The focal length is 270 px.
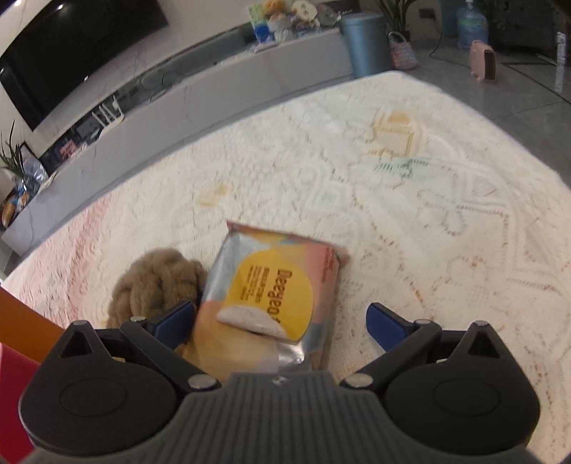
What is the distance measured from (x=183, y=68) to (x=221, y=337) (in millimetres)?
1723

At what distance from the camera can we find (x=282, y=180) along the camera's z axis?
244 mm

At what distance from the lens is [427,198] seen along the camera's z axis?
0.182 m

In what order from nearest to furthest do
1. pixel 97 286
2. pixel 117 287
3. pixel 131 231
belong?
pixel 117 287, pixel 97 286, pixel 131 231

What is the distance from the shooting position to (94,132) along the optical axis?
4.408ft

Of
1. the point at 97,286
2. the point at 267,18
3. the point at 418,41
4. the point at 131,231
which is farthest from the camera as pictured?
the point at 418,41

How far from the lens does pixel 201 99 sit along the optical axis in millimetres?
1265

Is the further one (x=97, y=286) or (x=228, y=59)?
(x=228, y=59)

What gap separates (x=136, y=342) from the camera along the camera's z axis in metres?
0.067

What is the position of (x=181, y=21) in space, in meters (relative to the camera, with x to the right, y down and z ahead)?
(-0.585, -1.256, 1.066)

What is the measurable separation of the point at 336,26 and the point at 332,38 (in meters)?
0.143

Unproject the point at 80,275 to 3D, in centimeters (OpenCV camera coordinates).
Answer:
(-25.7, 4.5, 26.8)

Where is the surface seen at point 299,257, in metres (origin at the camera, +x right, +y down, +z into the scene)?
(0.009, 0.009, 0.141)

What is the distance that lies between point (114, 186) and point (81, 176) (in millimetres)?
276

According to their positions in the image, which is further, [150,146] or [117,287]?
[150,146]

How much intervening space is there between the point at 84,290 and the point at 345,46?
1593mm

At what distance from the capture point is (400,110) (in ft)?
0.871

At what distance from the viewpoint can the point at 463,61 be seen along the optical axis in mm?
1183

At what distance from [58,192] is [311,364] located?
202.5 centimetres

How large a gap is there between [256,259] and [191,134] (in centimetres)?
149.7

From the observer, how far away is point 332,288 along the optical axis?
13.7 centimetres

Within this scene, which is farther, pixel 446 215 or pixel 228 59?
pixel 228 59

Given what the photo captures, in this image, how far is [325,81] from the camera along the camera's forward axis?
133.6 cm
